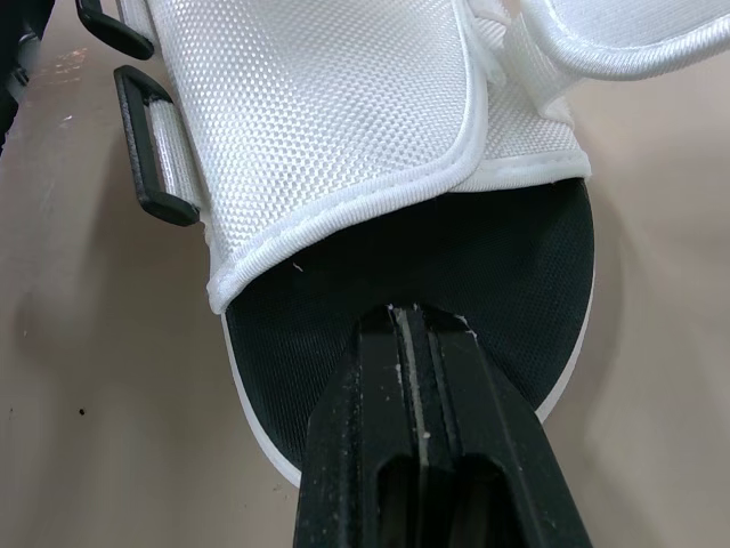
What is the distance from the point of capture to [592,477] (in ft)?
0.333

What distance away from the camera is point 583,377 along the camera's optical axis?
11.3 cm

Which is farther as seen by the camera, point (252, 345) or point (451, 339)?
point (252, 345)

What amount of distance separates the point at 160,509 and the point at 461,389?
89 millimetres

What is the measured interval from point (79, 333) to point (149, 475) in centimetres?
5.2

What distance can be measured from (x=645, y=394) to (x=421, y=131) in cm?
8.7

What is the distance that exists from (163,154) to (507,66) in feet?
0.287

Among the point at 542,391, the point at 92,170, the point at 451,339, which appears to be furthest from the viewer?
the point at 92,170

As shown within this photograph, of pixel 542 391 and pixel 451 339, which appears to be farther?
pixel 542 391

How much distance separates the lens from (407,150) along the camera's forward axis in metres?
0.093

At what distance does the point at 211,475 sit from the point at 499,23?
138 mm

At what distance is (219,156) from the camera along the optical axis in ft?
0.323

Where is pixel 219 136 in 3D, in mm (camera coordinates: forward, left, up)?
(99, 31, 30)

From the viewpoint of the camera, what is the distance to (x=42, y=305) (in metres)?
0.142

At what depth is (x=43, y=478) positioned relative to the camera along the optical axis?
0.379ft

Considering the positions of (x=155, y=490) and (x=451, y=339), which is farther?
(x=155, y=490)

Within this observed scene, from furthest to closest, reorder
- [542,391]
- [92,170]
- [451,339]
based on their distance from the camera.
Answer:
[92,170], [542,391], [451,339]

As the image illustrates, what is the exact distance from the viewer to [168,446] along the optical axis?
0.114 metres

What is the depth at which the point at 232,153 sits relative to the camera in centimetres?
9.8

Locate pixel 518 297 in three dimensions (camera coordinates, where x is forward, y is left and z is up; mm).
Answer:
(106, -38, -6)

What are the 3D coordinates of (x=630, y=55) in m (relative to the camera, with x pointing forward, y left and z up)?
(0.079, -0.049, 0.039)

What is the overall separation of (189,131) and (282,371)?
0.196 feet

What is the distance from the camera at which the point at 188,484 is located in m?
0.109
